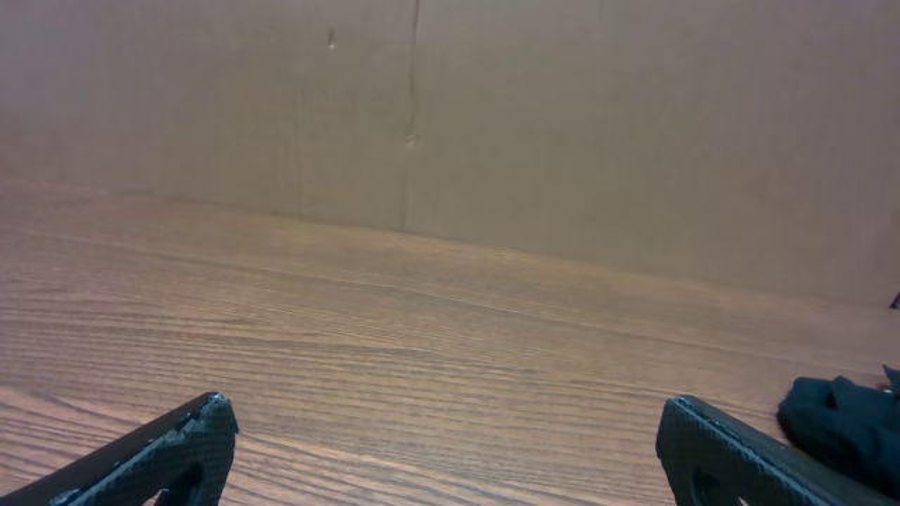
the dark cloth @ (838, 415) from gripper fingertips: 43.1 cm
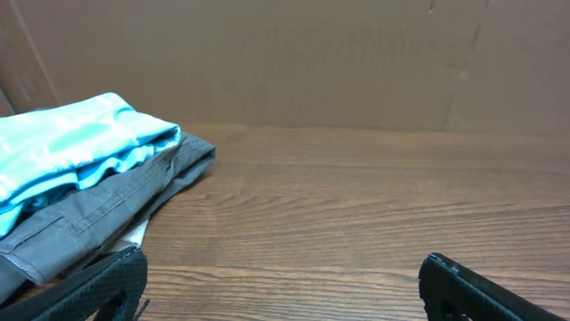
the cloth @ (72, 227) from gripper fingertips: 24.4 cm
